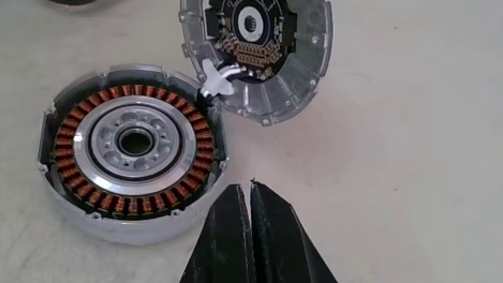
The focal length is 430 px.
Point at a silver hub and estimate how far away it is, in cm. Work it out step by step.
Pixel: (133, 144)
Edge pixels: (73, 145), (195, 145)
Size in the image = 195 − 73 = 122 px
True size ≈ 5.7 cm
Depth = focal length × true size ÷ size in the image = 430 × 5.7 ÷ 122 = 20.1 cm
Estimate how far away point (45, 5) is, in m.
0.293
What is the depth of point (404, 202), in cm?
23.1
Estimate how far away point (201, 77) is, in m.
0.215
